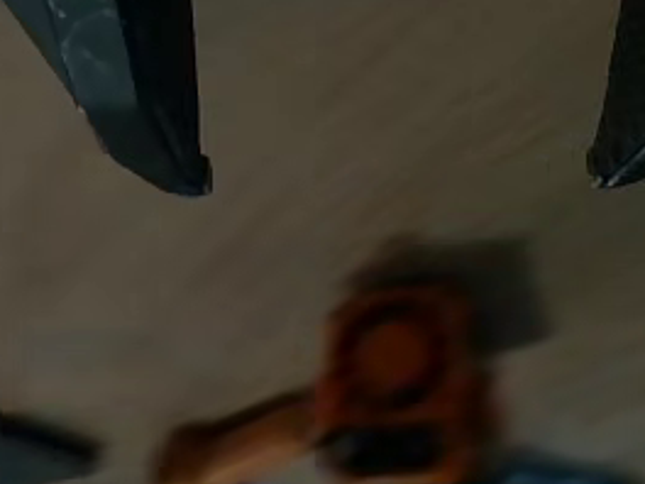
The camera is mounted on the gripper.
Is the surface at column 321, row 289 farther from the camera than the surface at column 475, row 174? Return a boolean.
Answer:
True
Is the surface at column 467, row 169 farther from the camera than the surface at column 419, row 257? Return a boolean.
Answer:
False
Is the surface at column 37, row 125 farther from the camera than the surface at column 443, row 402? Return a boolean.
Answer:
False
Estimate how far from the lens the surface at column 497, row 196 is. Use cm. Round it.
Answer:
33 centimeters
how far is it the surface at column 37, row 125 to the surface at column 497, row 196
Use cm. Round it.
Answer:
15 centimeters
